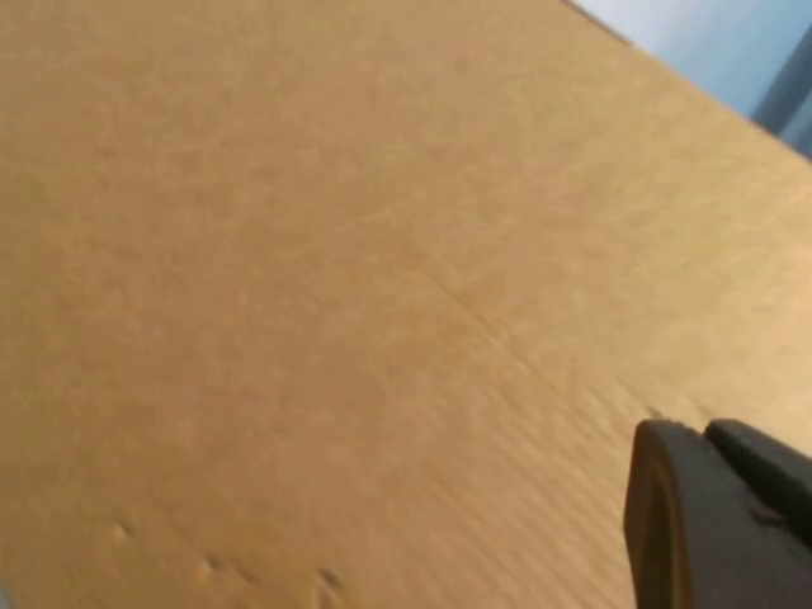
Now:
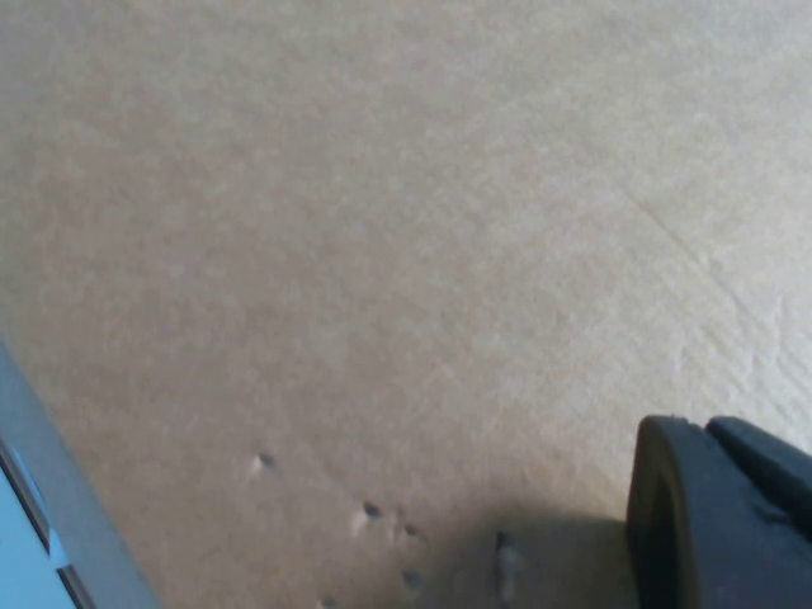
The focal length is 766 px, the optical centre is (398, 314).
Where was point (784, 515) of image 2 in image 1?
on the gripper
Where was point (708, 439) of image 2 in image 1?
on the gripper
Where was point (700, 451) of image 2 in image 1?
on the gripper
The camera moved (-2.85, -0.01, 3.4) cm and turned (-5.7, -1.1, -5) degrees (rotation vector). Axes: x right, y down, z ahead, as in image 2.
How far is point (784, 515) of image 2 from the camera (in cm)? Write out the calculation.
Same point in image 1: it moves with the camera, so can't triangulate
Depth ≈ 8.8 cm
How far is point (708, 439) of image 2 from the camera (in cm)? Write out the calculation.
Same point in image 1: it moves with the camera, so can't triangulate
Depth ≈ 10.7 cm
